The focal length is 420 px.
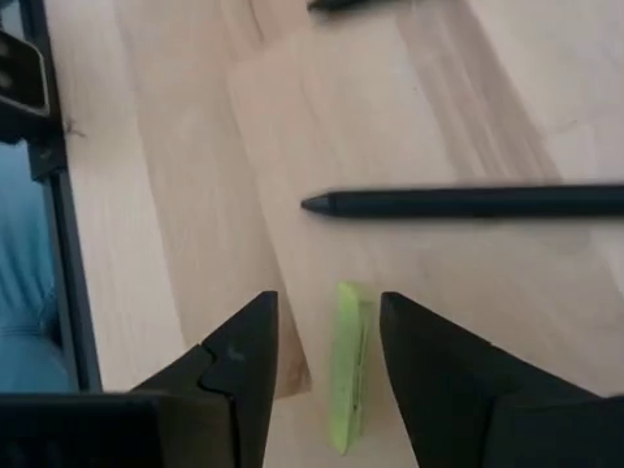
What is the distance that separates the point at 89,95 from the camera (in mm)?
202

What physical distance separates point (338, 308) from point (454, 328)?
0.064m

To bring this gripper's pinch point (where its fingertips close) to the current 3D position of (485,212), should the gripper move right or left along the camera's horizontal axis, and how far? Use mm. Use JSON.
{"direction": "right", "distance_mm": 48}

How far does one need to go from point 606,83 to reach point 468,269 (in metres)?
0.068

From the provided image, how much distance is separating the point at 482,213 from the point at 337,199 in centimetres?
4.5

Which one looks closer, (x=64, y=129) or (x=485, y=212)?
(x=485, y=212)

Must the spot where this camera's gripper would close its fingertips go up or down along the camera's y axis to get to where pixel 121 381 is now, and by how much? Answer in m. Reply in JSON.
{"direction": "down", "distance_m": 0.042}

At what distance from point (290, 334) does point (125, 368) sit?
0.076 meters

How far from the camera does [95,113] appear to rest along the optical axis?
0.198 metres

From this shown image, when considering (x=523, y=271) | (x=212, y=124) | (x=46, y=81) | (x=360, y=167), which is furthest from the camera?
(x=46, y=81)

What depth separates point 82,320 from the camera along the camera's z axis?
0.181m

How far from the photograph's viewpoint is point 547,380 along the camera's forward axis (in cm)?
6.3

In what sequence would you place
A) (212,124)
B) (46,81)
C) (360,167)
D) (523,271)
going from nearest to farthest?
(523,271) < (360,167) < (212,124) < (46,81)

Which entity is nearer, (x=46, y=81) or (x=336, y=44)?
(x=336, y=44)

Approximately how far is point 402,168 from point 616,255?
66 mm

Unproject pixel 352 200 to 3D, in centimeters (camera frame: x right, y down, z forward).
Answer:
(1.3, -1.1, 14.1)

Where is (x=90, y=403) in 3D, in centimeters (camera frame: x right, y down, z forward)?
(-1.9, 1.4, 3.4)

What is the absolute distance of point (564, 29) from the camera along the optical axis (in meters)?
0.135

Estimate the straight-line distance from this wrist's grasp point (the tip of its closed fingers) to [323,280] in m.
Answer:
0.038

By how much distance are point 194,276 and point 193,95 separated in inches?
3.09

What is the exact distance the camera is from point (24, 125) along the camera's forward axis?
0.192m

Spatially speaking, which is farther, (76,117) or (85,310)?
(76,117)

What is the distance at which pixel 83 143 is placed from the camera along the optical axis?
198 mm

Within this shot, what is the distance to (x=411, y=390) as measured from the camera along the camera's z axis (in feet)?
0.282

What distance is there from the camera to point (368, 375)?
13.8 centimetres

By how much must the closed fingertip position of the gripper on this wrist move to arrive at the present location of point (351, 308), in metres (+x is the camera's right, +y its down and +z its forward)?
(0.009, 0.006, 0.032)

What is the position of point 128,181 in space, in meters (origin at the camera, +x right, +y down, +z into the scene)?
(-0.083, -0.024, 0.185)
